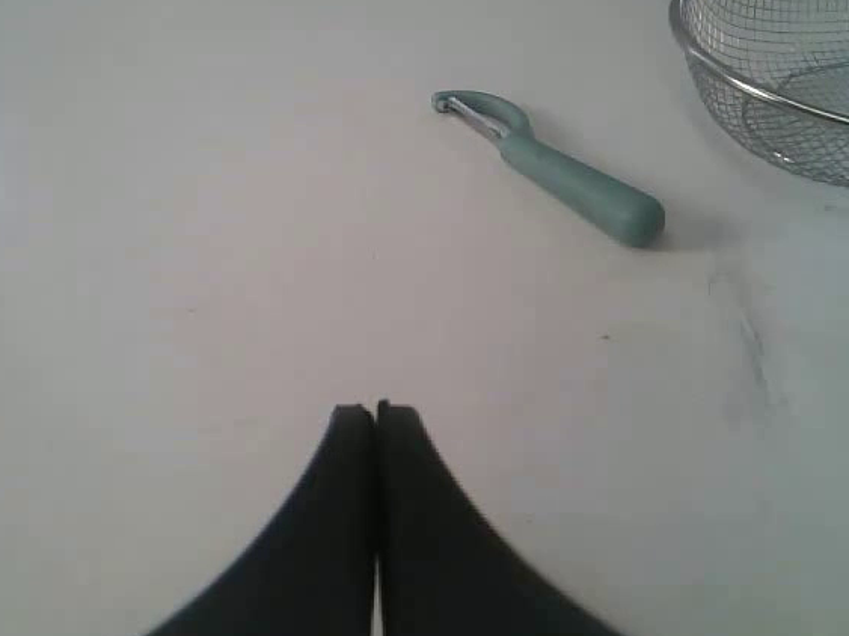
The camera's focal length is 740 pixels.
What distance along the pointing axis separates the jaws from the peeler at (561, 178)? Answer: 0.258 m
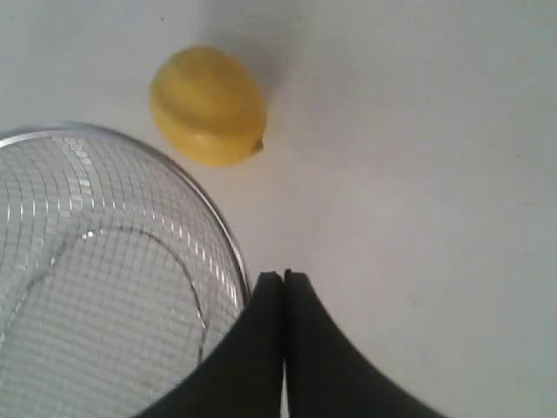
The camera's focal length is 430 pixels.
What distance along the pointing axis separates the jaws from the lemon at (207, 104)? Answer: 0.107 m
